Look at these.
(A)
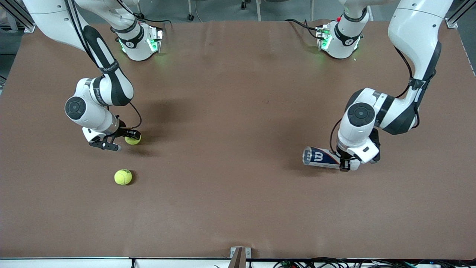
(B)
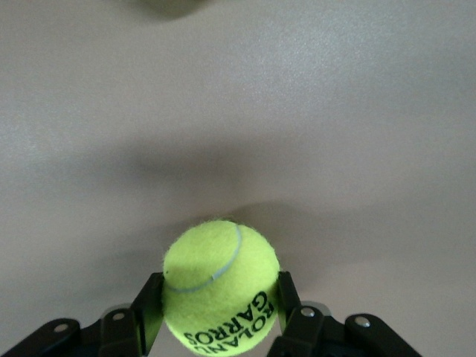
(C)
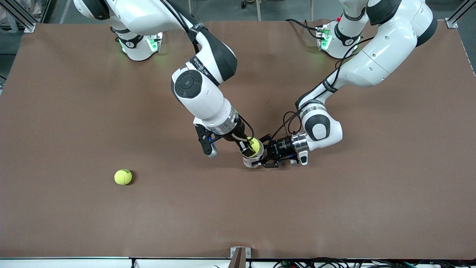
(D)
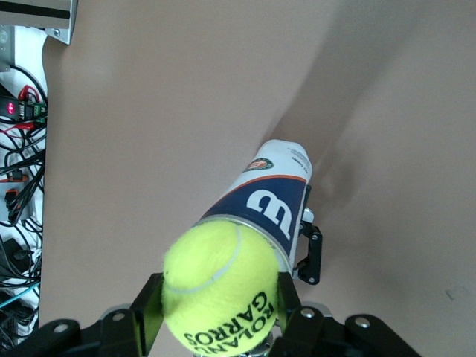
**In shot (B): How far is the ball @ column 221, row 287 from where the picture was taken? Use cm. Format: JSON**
{"answer_cm": 12.4}

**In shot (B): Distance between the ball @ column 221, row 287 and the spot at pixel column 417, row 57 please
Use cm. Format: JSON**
{"answer_cm": 15.6}

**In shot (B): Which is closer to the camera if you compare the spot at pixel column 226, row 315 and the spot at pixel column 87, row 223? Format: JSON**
{"answer": "spot at pixel column 226, row 315"}

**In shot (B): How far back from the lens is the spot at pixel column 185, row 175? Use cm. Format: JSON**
{"answer_cm": 17.2}

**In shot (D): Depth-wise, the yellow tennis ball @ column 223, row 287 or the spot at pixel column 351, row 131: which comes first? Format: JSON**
{"answer": "yellow tennis ball @ column 223, row 287"}

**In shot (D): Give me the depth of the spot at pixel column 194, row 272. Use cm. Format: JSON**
{"answer_cm": 13.2}

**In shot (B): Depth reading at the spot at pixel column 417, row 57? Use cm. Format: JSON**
{"answer_cm": 15.5}

